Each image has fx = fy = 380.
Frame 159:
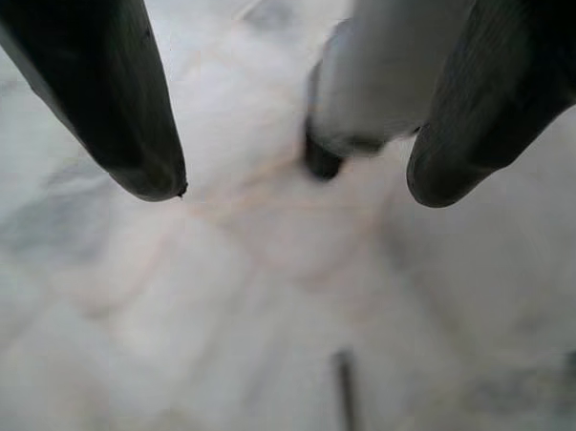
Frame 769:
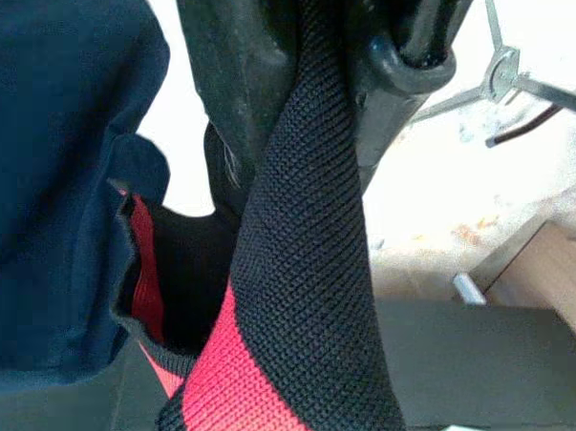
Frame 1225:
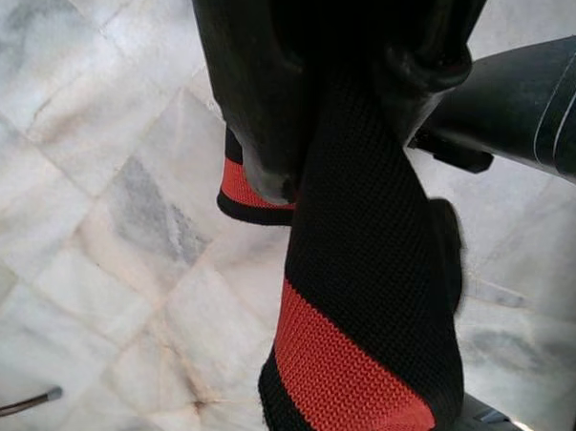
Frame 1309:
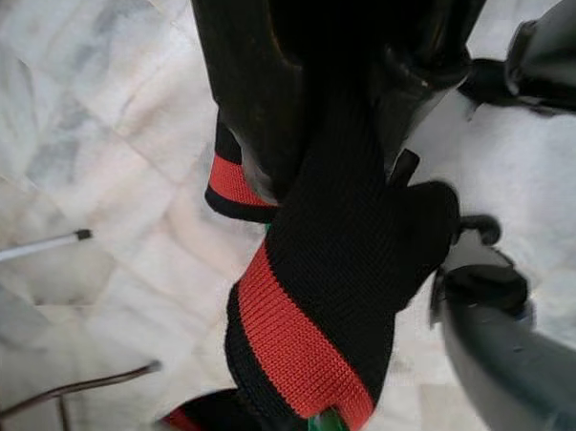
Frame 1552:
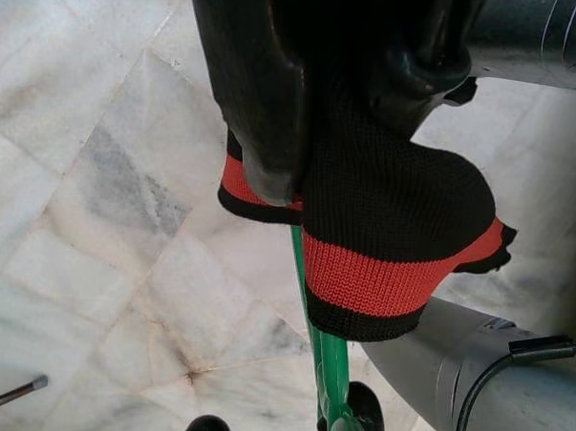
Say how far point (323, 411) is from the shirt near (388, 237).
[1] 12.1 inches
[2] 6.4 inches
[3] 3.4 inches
[3] 3.4 inches
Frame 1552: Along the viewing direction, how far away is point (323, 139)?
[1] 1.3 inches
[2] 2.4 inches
[2] 2.4 inches
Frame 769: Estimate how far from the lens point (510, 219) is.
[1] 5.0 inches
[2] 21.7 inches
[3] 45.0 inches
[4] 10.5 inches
[3] 45.0 inches
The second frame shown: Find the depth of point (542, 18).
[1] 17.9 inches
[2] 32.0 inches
[2] 32.0 inches
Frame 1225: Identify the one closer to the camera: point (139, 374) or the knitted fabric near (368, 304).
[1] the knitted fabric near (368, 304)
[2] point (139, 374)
[1] the knitted fabric near (368, 304)
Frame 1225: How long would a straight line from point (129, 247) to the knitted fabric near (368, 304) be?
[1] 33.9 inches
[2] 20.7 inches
[1] 33.9 inches
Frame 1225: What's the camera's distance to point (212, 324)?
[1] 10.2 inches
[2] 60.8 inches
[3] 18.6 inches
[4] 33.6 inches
[4] 33.6 inches
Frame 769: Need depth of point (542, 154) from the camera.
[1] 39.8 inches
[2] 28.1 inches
[1] 39.8 inches
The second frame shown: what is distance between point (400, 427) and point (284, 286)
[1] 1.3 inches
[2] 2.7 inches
[1] 1.3 inches
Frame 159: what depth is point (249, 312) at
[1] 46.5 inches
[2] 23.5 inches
[2] 23.5 inches
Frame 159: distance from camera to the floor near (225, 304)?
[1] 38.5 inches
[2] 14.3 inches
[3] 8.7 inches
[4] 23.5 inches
[4] 23.5 inches
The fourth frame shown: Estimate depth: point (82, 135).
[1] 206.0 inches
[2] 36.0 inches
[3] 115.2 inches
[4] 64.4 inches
[2] 36.0 inches
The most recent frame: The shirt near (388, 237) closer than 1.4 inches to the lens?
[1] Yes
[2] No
[2] No
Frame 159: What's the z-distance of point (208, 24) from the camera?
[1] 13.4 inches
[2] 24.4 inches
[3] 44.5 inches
[2] 24.4 inches
